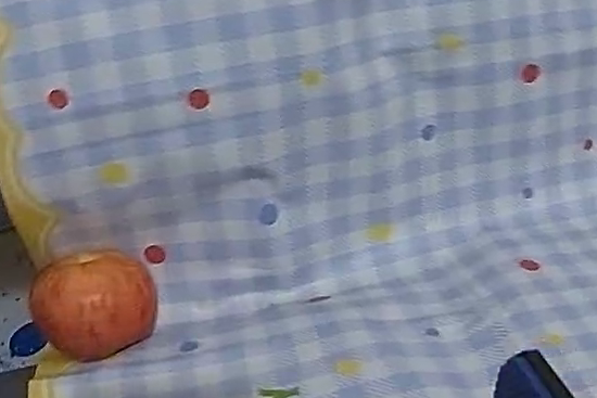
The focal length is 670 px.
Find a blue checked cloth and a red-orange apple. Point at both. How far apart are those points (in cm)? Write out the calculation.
Blue checked cloth: at (369, 56), depth ≈ 42.6 cm
Red-orange apple: at (92, 302), depth ≈ 39.7 cm
Gap across the image ≈ 23.3 cm
Depth gap = 42.6 − 39.7 = 2.9 cm
Total distance = √(gap across the image² + depth gap²) = √(23.3² + 2.9²) = 23.5 cm
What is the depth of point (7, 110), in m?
0.381
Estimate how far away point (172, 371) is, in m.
0.395
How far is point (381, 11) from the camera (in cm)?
42.1
